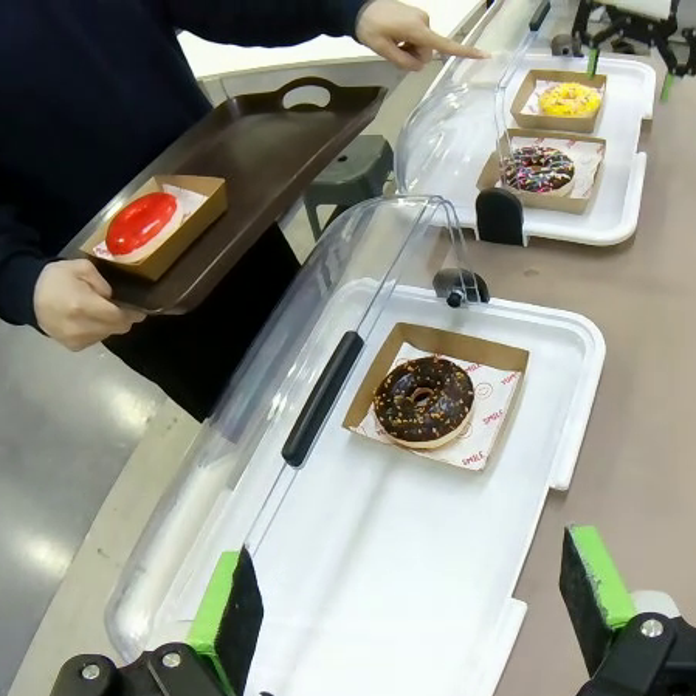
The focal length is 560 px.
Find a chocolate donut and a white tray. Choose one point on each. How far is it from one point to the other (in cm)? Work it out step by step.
Chocolate donut: at (423, 402), depth ≈ 51.2 cm
White tray: at (389, 551), depth ≈ 46.8 cm
Gap in the image plane ≈ 13.1 cm
Depth gap = 51.2 - 46.8 = 4.4 cm
Total distance = √(gap in the image plane² + depth gap²) = √(13.1² + 4.4²) = 13.8 cm
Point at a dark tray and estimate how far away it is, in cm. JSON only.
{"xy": [268, 148], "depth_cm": 61.1}
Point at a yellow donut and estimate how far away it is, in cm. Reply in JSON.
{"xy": [569, 99], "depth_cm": 71.7}
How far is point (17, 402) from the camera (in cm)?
210.3
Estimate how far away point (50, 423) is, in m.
1.98
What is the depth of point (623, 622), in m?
0.09
